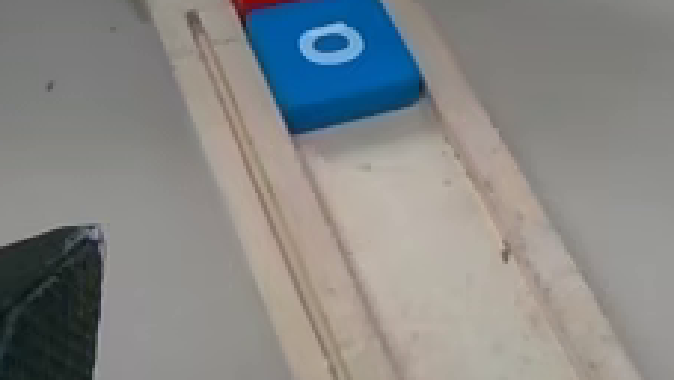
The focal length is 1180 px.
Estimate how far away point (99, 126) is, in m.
0.259
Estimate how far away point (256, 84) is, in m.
0.265
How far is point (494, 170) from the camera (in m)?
0.247
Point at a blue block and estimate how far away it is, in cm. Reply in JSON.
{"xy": [334, 54], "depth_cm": 26.1}
